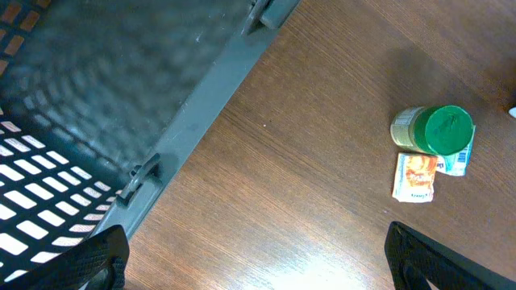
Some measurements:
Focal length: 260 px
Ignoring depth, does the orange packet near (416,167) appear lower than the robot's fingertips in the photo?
No.
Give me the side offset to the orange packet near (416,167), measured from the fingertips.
243 mm right or so.
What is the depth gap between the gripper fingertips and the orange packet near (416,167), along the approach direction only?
275 mm or so.
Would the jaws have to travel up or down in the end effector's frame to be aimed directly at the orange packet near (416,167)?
It's down.
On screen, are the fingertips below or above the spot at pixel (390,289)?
The fingertips appear above the spot at pixel (390,289) in the image.
